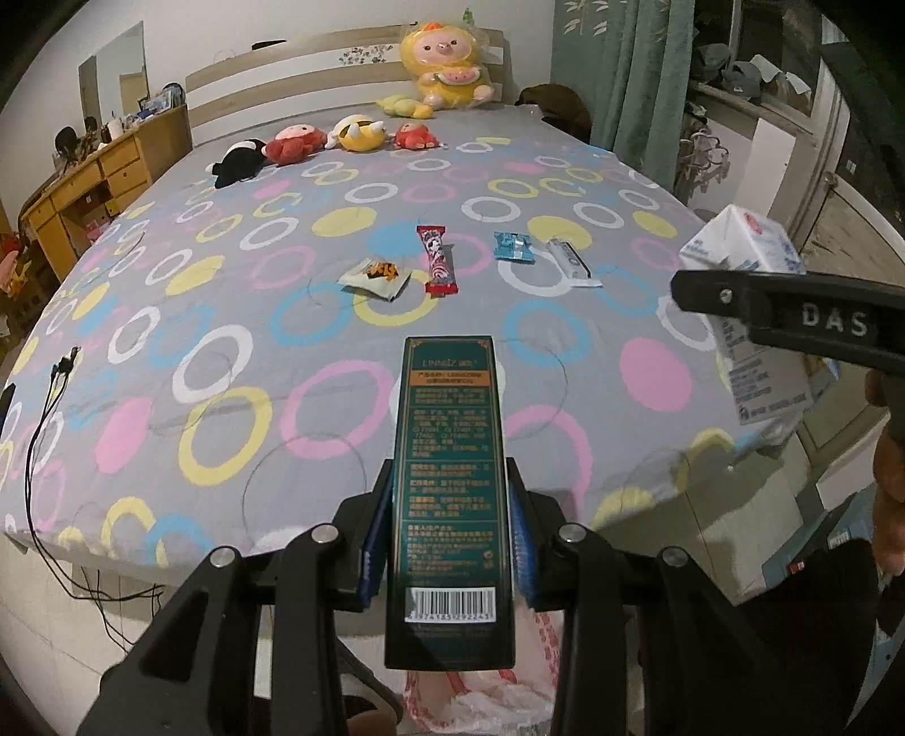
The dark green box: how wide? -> 3.4 centimeters
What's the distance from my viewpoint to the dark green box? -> 10.2 centimeters
